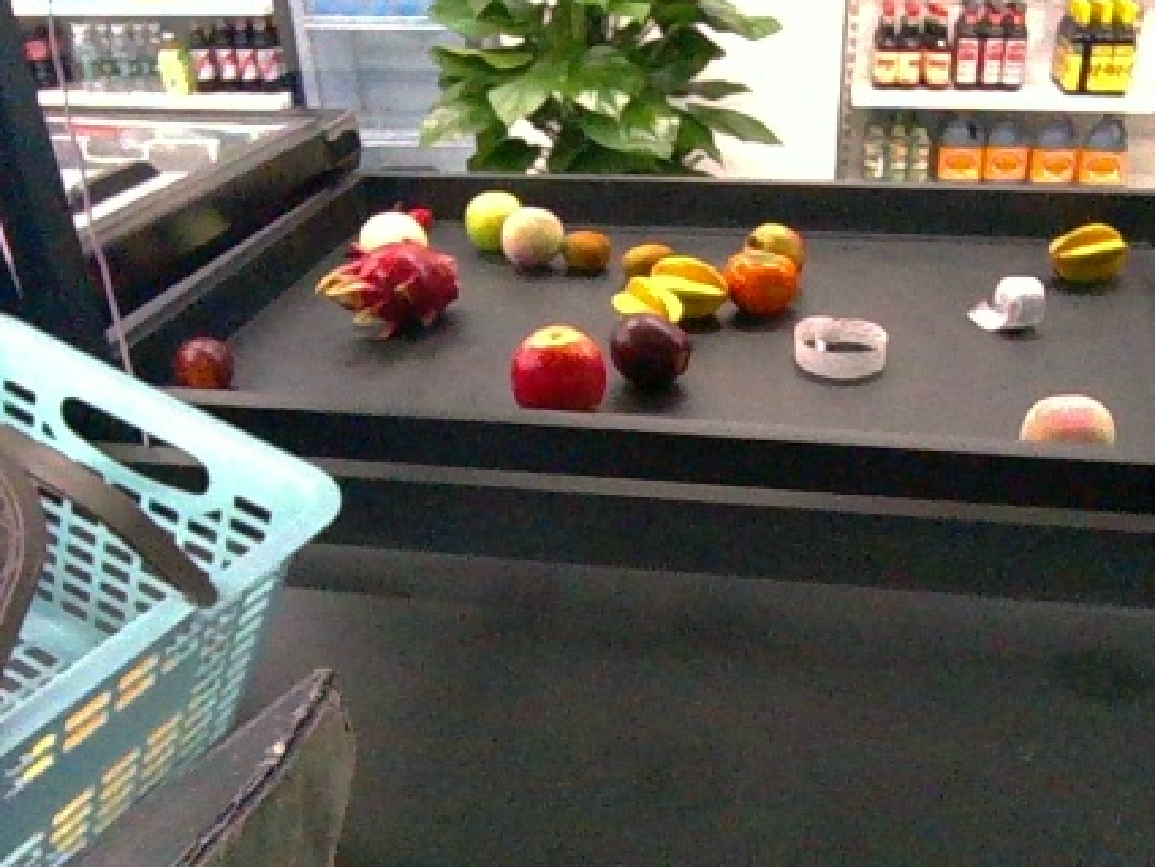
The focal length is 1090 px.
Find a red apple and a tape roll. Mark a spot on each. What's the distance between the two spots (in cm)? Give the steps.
Red apple: pixel (558, 360), depth ≈ 107.4 cm
Tape roll: pixel (830, 346), depth ≈ 118.9 cm
Offset in the image plane ≈ 28.6 cm
Depth offset = 118.9 - 107.4 = 11.5 cm
Distance = √(offset in the image plane² + depth offset²) = √(28.6² + 11.5²) = 30.8 cm
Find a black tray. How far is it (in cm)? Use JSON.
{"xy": [751, 792], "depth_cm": 66.6}
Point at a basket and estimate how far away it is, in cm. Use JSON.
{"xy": [118, 686], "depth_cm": 44.7}
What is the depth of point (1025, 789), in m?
0.661
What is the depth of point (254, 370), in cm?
121.4
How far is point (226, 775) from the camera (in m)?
0.084
